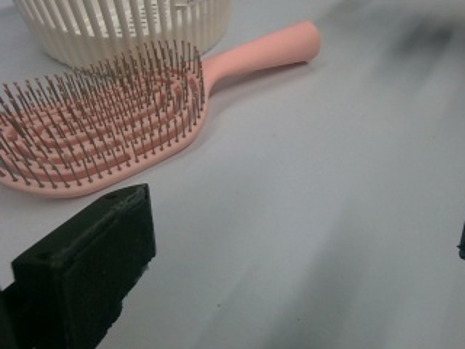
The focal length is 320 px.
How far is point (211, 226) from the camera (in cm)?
16.1
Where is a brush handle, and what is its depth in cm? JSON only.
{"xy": [286, 47], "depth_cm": 23.0}
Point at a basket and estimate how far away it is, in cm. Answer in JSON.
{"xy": [85, 31], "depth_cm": 18.4}
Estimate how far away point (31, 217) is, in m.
0.150
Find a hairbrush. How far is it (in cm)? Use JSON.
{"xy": [74, 128], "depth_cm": 17.4}
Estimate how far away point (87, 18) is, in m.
0.178
